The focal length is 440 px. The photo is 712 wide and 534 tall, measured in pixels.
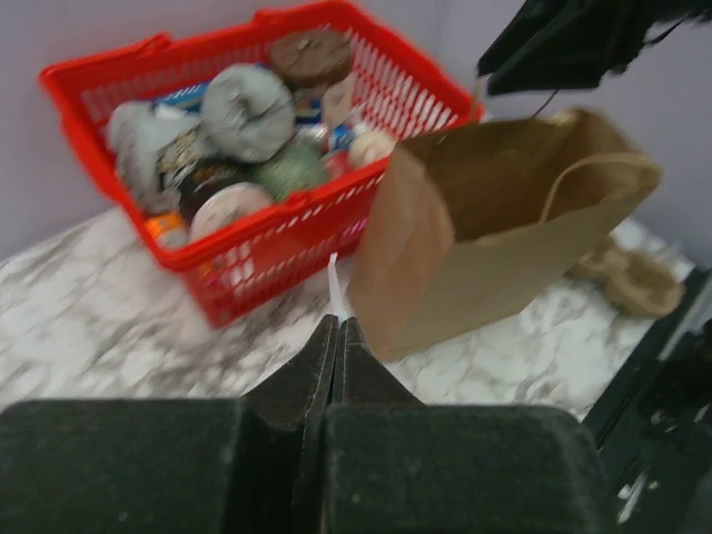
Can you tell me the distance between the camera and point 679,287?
69.1 cm

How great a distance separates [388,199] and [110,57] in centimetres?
38.7

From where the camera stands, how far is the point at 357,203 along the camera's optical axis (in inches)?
21.58

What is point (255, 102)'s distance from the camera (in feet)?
1.662

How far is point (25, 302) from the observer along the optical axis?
0.592 meters

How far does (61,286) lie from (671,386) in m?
0.908

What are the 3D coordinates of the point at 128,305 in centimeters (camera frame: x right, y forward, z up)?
(-32.5, 61.1, -4.7)

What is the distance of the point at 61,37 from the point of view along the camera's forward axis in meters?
0.490

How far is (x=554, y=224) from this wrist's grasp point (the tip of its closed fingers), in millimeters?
317

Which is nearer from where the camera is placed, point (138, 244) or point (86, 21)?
point (86, 21)

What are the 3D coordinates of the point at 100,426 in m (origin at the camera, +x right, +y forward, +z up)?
(-0.020, 0.033, -0.012)

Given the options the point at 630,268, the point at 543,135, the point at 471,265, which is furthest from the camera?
the point at 630,268

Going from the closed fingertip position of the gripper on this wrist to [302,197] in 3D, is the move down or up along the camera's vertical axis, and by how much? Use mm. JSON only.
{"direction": "up", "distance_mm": 94}

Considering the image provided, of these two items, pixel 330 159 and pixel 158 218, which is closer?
pixel 158 218

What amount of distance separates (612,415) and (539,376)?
115 millimetres

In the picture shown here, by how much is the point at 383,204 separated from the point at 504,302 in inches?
9.41

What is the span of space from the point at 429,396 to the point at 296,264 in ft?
0.845

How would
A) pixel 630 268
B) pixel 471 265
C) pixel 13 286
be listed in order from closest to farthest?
pixel 471 265
pixel 13 286
pixel 630 268

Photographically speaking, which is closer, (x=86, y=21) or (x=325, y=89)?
(x=86, y=21)

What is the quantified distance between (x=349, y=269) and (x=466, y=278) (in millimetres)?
285

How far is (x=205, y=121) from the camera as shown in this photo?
515 millimetres

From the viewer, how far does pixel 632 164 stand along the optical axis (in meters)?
0.463

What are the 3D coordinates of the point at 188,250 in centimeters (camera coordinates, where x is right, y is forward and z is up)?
(-15.4, 39.2, 1.9)

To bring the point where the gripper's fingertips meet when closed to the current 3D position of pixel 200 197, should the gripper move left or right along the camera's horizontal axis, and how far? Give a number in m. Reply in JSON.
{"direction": "left", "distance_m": 0.168}

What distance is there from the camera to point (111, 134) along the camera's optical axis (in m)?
0.529

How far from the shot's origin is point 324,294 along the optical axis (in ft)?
2.180

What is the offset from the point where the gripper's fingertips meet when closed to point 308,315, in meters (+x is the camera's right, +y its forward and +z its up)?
(-0.067, 0.492, -0.044)
